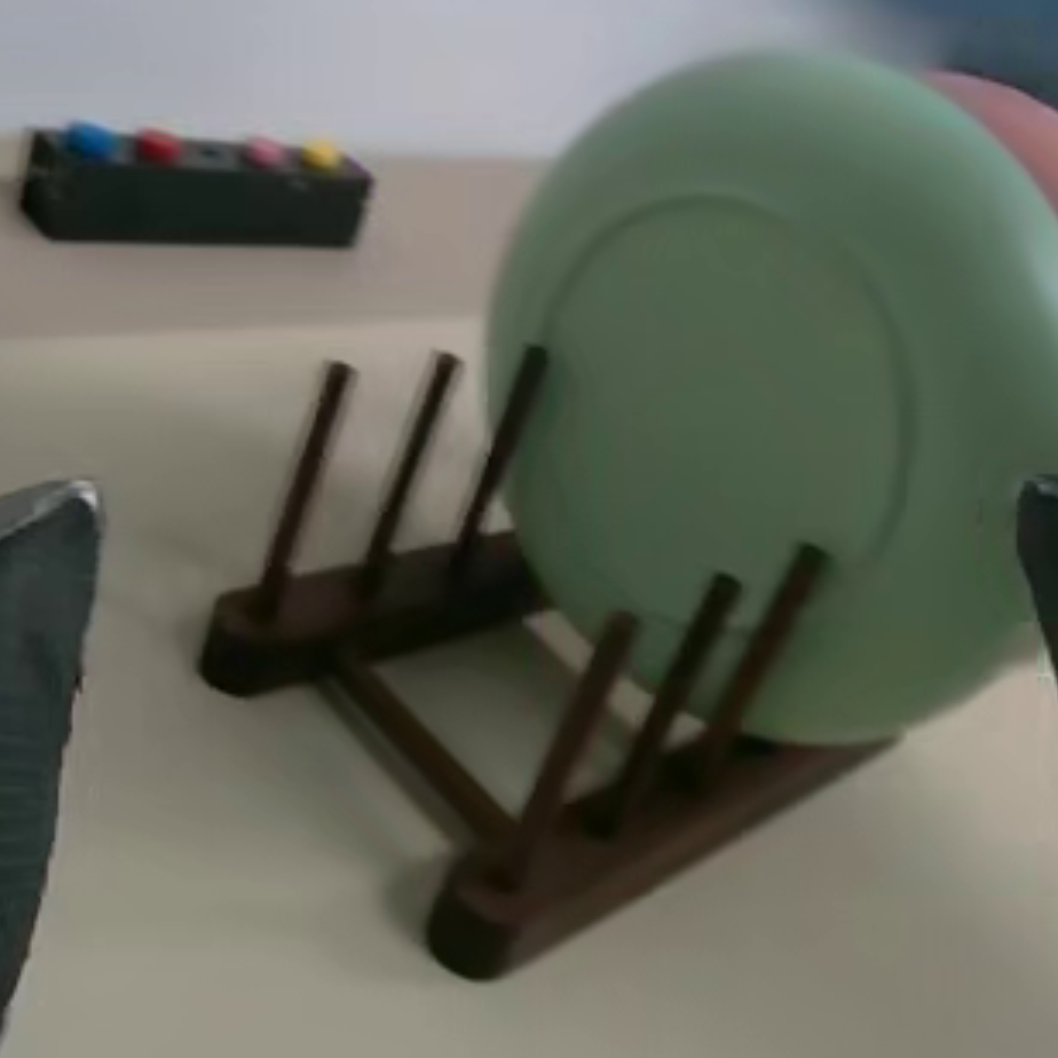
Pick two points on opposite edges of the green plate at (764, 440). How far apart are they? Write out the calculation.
Real size ≈ 15.9 cm
Endpoints: (648, 678), (933, 95)
Size in the image = √((933 - 648)² + (678 - 95)²) = 649 px
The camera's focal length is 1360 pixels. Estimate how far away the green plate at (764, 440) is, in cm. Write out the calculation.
Distance from the camera = focal length · real size / size in the image = 1360 · 15.9 / 649 = 33.3 cm
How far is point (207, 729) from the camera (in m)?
0.35
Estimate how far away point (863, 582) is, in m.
0.31
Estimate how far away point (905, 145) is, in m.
0.29
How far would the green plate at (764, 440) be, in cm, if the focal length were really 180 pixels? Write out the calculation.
Distance from the camera = focal length · real size / size in the image = 180 · 15.9 / 649 = 4.4 cm
